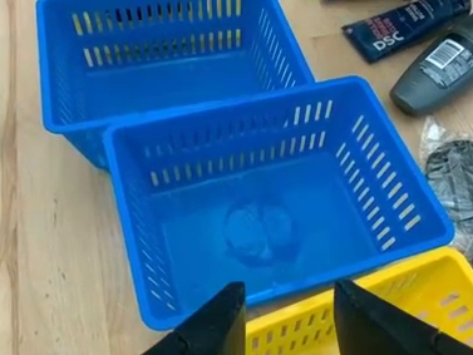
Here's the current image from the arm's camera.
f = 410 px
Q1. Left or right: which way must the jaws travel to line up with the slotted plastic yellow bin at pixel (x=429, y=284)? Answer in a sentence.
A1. Relative to my fingers, the slotted plastic yellow bin at pixel (x=429, y=284) is on my right.

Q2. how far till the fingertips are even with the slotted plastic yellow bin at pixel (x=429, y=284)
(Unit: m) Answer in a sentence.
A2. Projected onto the approach axis, the distance from the fingertips to the slotted plastic yellow bin at pixel (x=429, y=284) comes to 0.085 metres.

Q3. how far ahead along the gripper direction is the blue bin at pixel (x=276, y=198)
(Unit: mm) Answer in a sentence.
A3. Only counting the approach direction, the blue bin at pixel (x=276, y=198) is forward of the fingertip plane by 156 millimetres.

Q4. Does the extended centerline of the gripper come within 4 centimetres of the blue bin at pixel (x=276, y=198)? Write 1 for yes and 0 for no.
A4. 1

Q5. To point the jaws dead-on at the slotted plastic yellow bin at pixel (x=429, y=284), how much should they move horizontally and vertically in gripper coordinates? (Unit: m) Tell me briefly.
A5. Move the gripper 0.080 metres right and 0.042 metres down.

